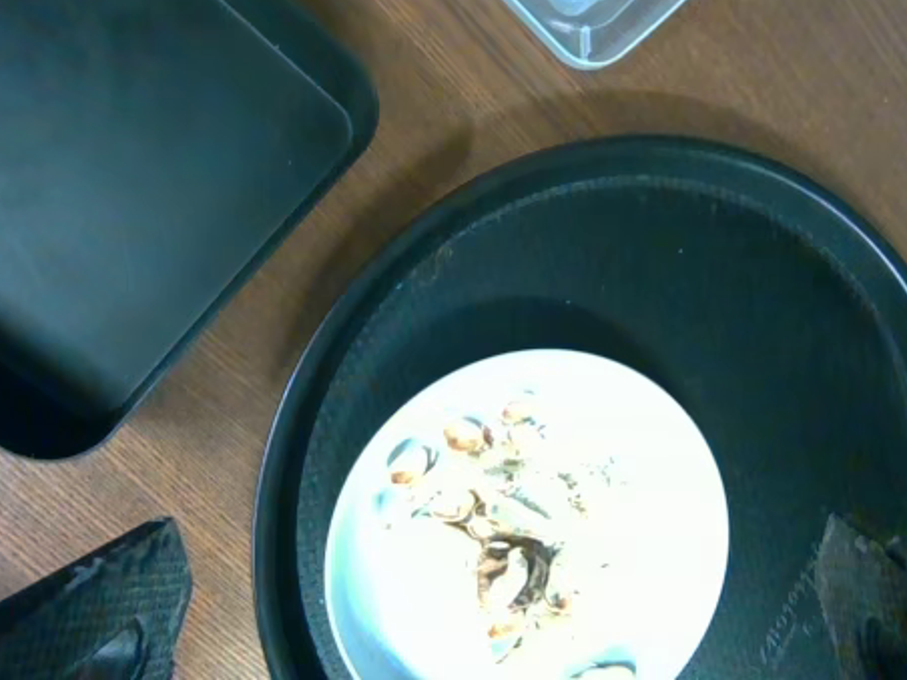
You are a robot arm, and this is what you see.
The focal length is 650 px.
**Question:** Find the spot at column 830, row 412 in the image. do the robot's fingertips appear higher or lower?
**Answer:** The robot's fingertips are lower in the image.

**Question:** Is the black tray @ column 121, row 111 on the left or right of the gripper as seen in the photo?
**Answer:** Left.

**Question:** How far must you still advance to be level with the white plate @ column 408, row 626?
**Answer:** Estimated 0.134 m.

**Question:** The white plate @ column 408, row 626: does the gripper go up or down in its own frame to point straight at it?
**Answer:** You'd move down.

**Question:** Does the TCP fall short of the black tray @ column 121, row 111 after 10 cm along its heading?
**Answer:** Yes.

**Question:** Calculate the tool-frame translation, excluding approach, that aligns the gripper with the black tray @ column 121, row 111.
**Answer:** It's 0.156 m left and 0.033 m up.

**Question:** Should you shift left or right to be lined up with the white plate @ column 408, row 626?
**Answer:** Should be left.

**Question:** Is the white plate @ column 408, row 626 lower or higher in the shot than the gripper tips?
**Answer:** The white plate @ column 408, row 626 is lower in the shot.

